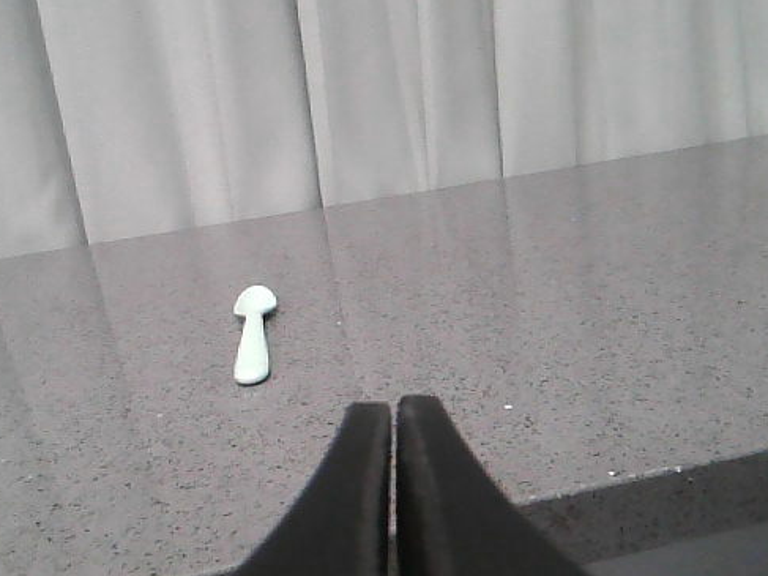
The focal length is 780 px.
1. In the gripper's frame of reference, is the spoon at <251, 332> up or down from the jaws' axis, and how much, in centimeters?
17.9 cm down
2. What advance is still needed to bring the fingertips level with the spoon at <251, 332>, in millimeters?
389 mm
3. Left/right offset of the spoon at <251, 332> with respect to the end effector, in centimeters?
9.0 cm left
